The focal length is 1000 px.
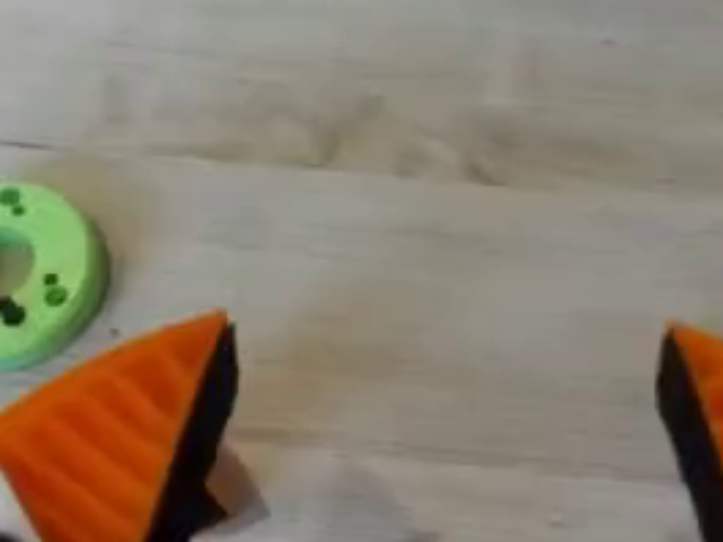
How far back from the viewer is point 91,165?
49.5 cm

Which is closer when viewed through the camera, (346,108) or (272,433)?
(272,433)

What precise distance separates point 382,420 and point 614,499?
0.339 ft

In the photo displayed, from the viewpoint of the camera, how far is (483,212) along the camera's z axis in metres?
0.471

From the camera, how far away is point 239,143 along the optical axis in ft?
1.626

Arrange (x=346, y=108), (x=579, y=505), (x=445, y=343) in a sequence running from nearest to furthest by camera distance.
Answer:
(x=579, y=505) < (x=445, y=343) < (x=346, y=108)

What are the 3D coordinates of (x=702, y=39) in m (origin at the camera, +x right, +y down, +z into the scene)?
(0.175, -0.119, 0.507)

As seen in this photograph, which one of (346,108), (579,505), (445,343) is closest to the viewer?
(579,505)

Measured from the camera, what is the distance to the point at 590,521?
40.5 centimetres

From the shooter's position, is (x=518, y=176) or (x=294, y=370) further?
(x=518, y=176)

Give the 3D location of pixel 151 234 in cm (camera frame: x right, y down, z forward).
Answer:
(-9.7, -1.7, 47.7)

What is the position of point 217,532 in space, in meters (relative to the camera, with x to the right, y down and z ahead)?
(-0.059, 0.108, 0.413)

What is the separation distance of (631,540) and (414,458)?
95mm

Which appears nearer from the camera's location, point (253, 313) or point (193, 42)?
point (253, 313)

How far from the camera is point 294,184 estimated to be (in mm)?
484

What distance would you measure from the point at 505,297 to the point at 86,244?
0.188 meters

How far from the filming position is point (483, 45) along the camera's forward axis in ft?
1.684

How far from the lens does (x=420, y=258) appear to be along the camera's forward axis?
46.2 cm

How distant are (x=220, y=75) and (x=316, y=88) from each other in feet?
0.163

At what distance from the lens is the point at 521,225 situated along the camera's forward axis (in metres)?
0.467

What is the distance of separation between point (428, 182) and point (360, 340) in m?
0.087

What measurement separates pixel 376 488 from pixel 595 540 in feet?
0.304

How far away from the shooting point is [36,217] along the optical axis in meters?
0.462
